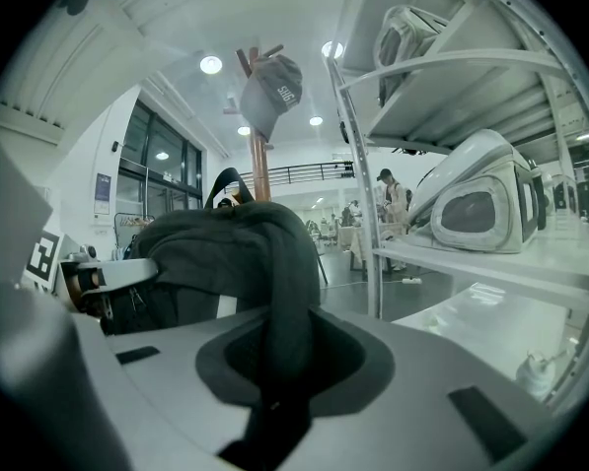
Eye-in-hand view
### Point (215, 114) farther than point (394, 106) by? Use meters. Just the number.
3.1

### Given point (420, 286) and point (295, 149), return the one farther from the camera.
point (295, 149)

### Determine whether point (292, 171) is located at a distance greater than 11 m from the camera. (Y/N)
N.

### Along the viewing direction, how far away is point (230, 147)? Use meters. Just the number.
5.2

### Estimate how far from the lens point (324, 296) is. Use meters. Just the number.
1.7

